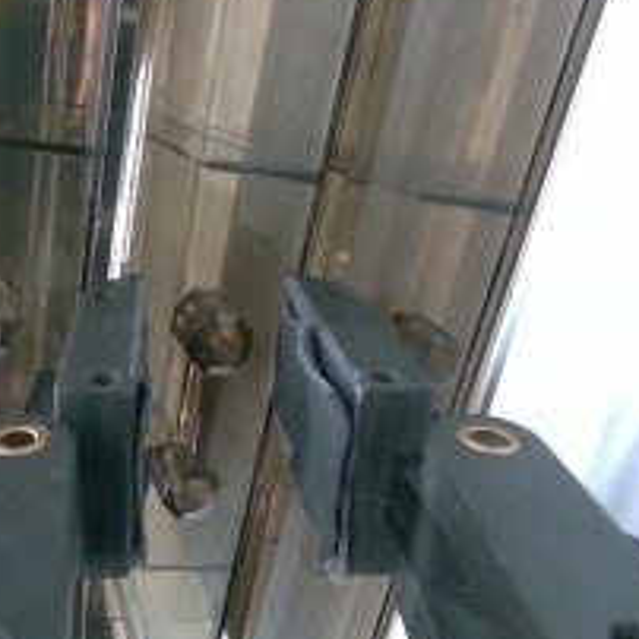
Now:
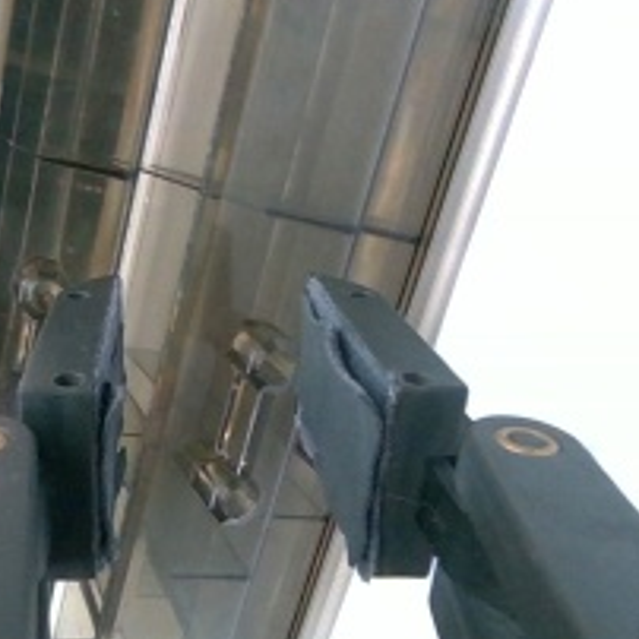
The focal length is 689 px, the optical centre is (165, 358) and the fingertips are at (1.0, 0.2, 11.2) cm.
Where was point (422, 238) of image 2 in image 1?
[522, 201]
